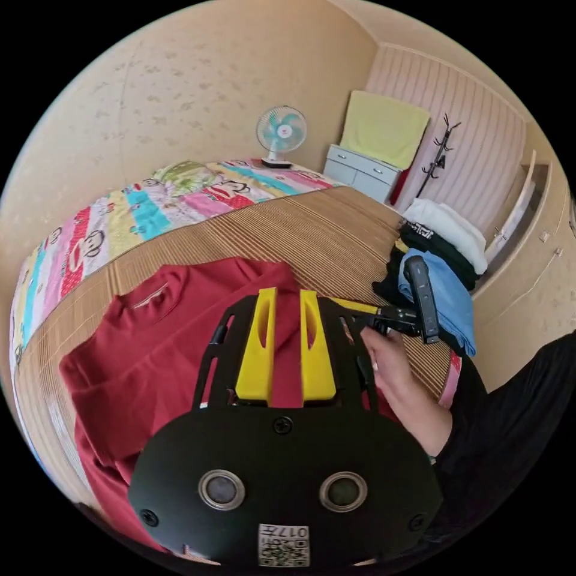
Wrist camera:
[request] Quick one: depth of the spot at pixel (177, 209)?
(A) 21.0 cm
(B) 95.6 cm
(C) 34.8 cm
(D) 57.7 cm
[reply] (D)
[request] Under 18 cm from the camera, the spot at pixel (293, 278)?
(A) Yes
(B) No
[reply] (B)
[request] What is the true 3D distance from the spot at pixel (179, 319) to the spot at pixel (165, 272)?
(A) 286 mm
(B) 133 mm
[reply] (B)
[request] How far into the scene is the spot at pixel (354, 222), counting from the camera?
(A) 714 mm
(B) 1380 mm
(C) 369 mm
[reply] (A)
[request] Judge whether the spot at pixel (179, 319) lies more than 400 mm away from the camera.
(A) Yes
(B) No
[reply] (B)
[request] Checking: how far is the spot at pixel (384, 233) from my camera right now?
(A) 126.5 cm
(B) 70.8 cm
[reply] (B)
